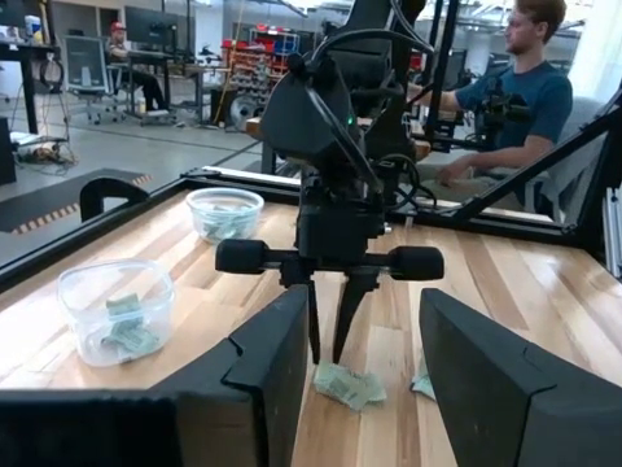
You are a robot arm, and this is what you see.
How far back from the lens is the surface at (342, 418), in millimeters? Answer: 321 mm
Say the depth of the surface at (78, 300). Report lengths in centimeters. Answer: 39.5 cm
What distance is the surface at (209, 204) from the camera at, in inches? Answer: 24.8 in
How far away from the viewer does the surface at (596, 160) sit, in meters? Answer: 0.670 m
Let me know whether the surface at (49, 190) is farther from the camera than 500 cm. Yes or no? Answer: No
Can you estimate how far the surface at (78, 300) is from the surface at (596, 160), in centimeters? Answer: 76.4 cm
